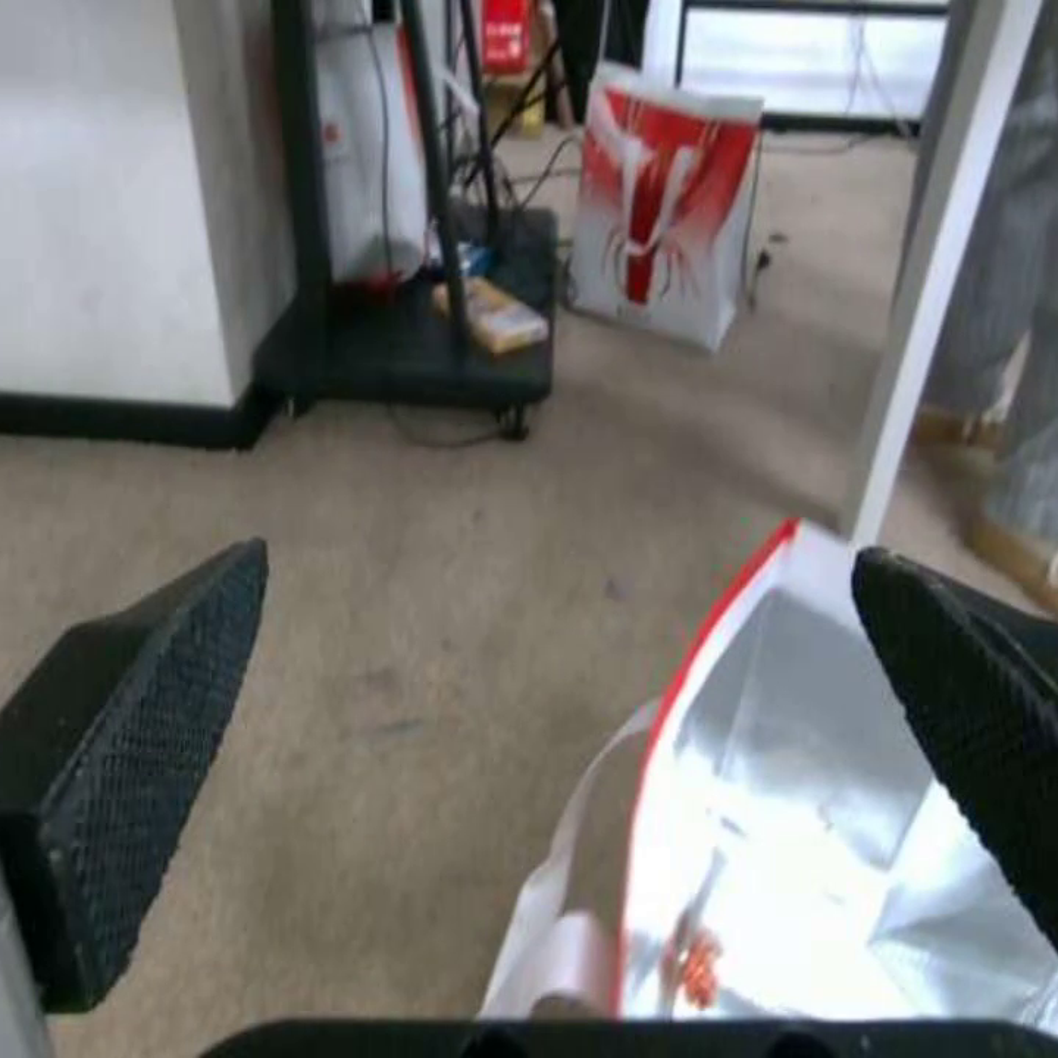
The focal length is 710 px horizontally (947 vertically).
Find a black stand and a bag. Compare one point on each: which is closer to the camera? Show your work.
Black stand: pixel (393, 350), depth ≈ 102.2 cm
Bag: pixel (667, 196), depth ≈ 115.9 cm
Compare the depths: 102.2 < 115.9
Answer: black stand
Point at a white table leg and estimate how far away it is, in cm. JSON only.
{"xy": [972, 144], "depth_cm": 64.4}
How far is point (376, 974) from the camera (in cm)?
48.2
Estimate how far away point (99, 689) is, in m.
0.08
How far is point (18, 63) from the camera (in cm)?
77.8
